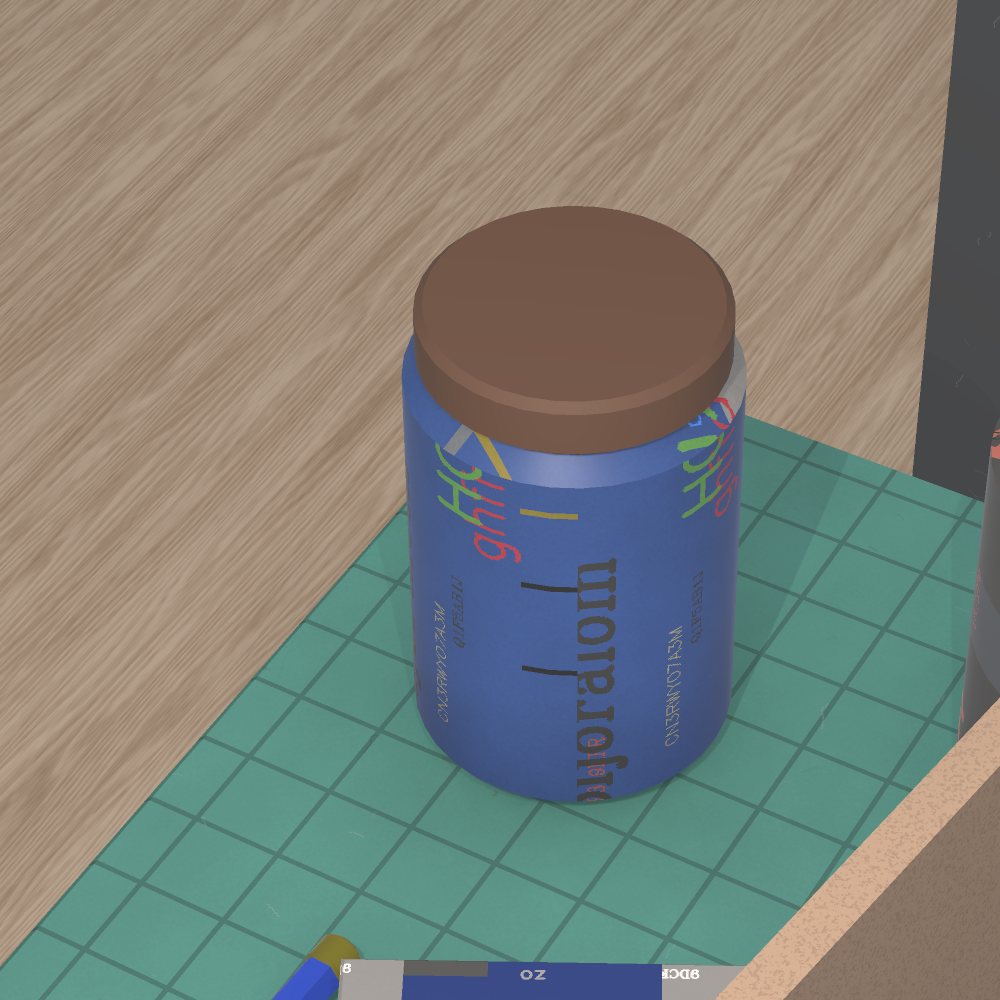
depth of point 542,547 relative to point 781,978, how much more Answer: It's 19.2 cm farther away.
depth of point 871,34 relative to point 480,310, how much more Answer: It's 176.8 cm farther away.
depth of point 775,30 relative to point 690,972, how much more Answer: It's 178.7 cm farther away.
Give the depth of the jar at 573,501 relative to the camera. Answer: That's 72.5 cm.
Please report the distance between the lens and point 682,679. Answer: Point 682,679 sits about 77.5 cm away.
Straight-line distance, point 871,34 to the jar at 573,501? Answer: Estimated: 182.7 cm.
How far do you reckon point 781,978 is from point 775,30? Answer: It comes to 201.4 cm.
